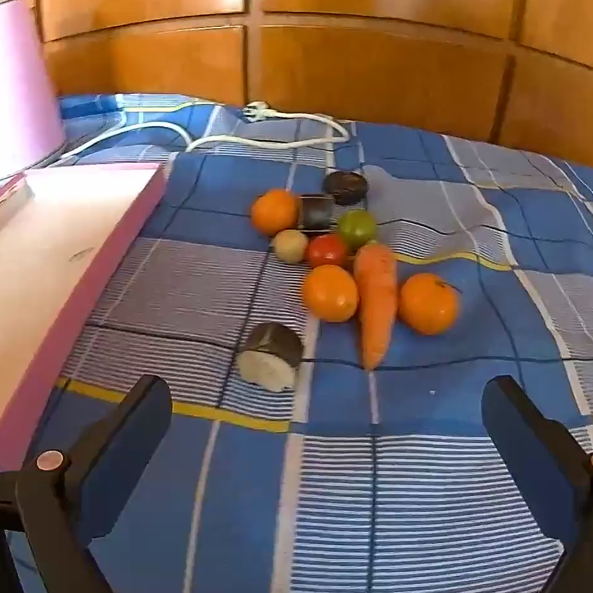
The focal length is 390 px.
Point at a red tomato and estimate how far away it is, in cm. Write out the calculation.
Location: (328, 247)
Endpoints: (305, 251), (348, 249)
Apparent size = sqrt((348 - 305)^2 + (251 - 249)^2) = 43 px
Real size ≈ 3.0 cm
Depth = focal length * real size / apparent size = 390 * 3.0 / 43 = 27.2 cm
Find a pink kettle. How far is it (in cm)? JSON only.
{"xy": [13, 123], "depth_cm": 34.1}
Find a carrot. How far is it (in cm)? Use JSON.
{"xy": [374, 262], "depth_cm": 26.1}
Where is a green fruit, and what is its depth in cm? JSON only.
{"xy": [357, 227], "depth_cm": 29.7}
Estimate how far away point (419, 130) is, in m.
0.53
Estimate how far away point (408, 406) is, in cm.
19.5
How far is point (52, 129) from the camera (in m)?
0.40
